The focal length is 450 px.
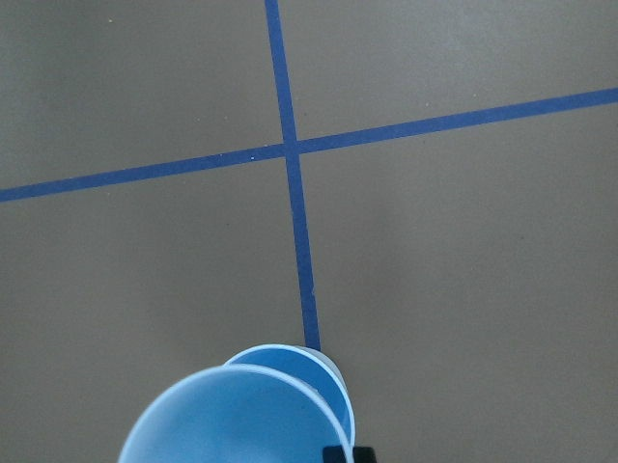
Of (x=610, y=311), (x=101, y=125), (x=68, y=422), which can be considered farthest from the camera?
(x=101, y=125)

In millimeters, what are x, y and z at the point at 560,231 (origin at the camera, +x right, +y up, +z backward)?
(162, -1, -287)

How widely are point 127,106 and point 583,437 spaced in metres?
0.384

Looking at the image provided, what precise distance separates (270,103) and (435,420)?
24.3cm

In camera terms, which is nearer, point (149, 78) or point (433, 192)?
point (433, 192)

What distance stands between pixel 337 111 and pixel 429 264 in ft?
0.411

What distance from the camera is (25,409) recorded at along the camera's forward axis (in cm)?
31.9

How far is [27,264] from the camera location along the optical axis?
0.334m

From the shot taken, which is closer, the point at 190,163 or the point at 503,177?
the point at 503,177

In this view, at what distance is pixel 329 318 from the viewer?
0.981 feet

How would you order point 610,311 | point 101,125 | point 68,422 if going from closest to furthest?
point 610,311, point 68,422, point 101,125

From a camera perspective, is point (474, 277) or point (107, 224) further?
point (107, 224)

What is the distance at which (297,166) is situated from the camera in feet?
1.038

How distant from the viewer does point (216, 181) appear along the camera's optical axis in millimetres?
323

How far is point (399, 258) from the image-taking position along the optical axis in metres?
0.298

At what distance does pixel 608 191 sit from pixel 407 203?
12.8cm

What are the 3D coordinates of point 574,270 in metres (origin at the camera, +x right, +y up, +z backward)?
(0.169, -0.026, -0.283)

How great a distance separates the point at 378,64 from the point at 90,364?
297 millimetres

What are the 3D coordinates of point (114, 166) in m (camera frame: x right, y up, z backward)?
(-0.147, 0.048, -0.335)

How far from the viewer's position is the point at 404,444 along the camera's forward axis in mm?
283

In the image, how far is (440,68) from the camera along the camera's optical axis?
312 millimetres

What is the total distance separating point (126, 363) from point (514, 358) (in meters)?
0.261

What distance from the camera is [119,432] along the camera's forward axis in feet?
1.010
